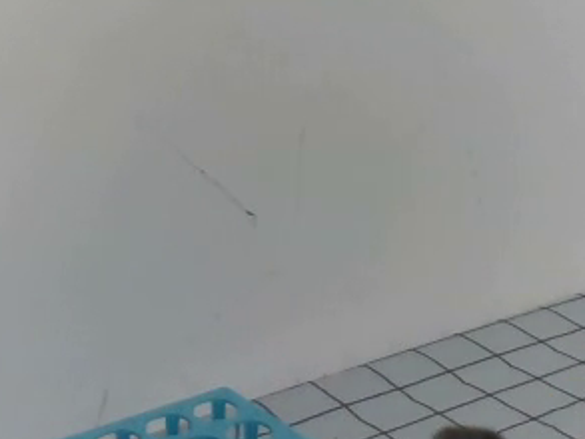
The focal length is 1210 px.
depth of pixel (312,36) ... 77.5 centimeters
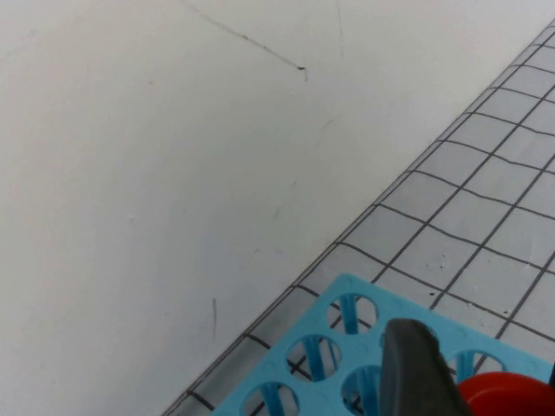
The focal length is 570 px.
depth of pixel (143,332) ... 31.3 centimeters
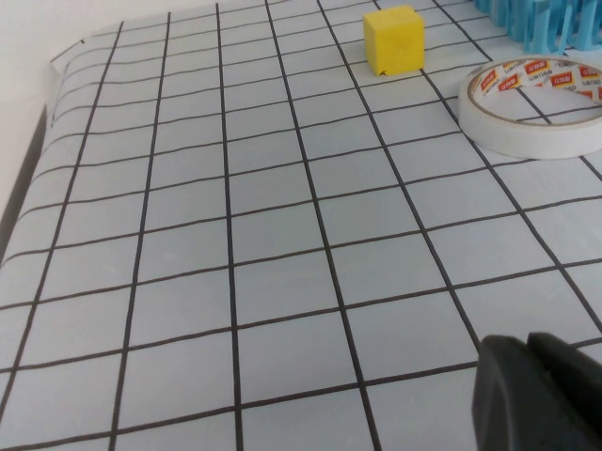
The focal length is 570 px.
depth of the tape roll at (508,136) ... 32.9 centimeters
